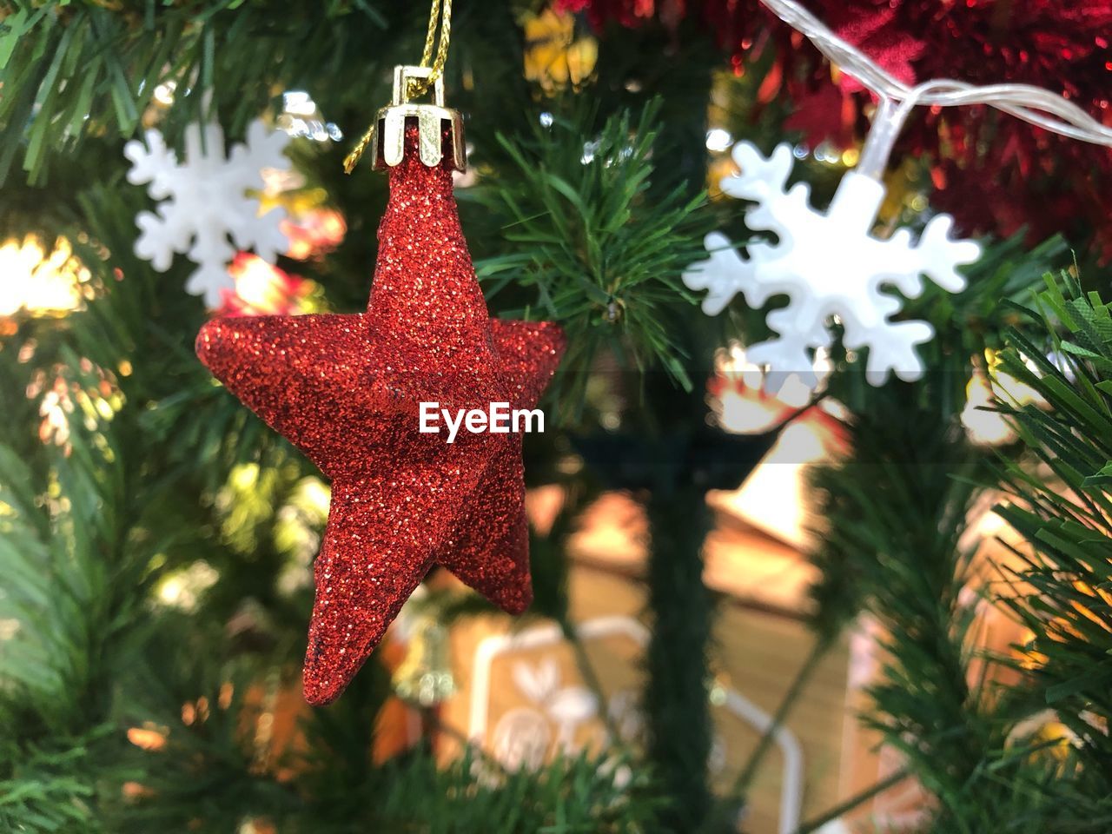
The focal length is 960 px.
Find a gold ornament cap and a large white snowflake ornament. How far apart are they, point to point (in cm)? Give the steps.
Gold ornament cap: pixel (425, 123), depth ≈ 12.2 cm
Large white snowflake ornament: pixel (826, 269), depth ≈ 13.1 cm
Gap across the image ≈ 5.6 cm
Depth gap = 13.1 - 12.2 = 0.9 cm
Total distance = sqrt(gap across the image^2 + depth gap^2) = sqrt(5.6^2 + 0.9^2) = 5.7 cm
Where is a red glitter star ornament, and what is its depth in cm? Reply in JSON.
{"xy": [380, 418], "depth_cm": 11.6}
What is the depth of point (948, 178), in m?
0.16
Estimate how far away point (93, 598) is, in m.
0.14
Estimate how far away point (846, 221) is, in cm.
13.1
